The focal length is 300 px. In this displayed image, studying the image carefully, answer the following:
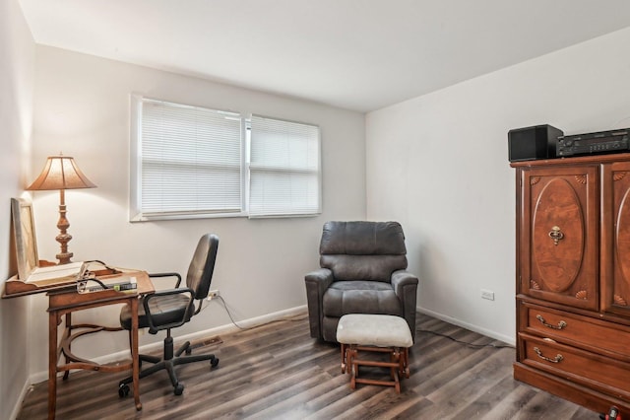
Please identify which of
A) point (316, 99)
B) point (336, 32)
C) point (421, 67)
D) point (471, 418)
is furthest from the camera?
point (316, 99)

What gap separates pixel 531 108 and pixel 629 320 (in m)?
1.75

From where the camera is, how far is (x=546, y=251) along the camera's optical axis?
211 cm

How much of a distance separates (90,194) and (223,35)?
1.66 metres

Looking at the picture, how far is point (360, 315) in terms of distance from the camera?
2400 millimetres

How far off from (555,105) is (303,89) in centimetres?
230

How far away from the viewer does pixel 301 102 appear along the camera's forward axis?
365cm

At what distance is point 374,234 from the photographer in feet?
10.8

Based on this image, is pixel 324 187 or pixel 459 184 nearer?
pixel 459 184

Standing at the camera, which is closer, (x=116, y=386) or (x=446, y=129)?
(x=116, y=386)

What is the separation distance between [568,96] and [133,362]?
3.74 meters

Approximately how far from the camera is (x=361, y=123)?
423 cm

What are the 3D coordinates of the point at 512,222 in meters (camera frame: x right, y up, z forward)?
(1.80, -0.11, 2.76)

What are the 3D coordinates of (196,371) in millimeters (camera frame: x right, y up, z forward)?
(-940, -1275, 2400)

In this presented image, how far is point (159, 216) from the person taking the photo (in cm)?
273

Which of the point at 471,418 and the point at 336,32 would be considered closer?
the point at 471,418

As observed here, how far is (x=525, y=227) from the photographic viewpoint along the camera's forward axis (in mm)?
2211

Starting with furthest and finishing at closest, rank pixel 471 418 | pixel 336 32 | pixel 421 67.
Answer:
1. pixel 421 67
2. pixel 336 32
3. pixel 471 418

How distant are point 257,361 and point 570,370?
2253 mm

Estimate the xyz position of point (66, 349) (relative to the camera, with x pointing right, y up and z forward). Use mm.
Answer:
(-1676, -939, 2043)

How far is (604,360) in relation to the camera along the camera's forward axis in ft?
6.13

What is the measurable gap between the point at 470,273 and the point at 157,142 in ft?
10.8

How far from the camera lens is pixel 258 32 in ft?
7.15
